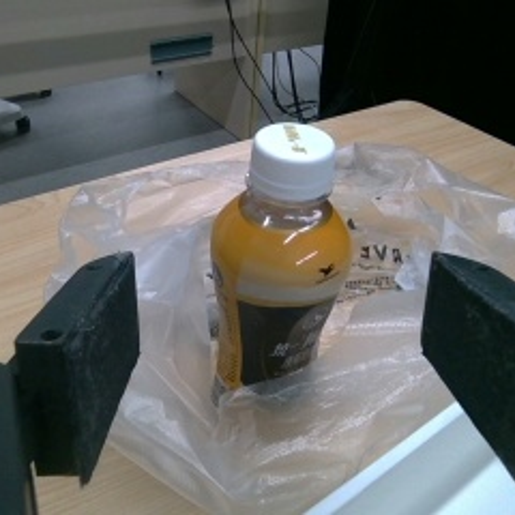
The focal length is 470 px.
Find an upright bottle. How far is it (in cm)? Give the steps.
Location: (277, 262)
Edges: (211, 262), (350, 258)
Apparent size = √((350 - 211)² + (262 - 258)²) = 139 px
Actual size ≈ 5.4 cm
Distance = focal length · actual size / apparent size = 470 · 5.4 / 139 = 18.3 cm
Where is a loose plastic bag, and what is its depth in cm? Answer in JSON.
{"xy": [440, 226], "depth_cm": 33.3}
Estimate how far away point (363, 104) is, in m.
1.501
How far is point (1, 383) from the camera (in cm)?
6.5
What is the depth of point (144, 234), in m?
0.270
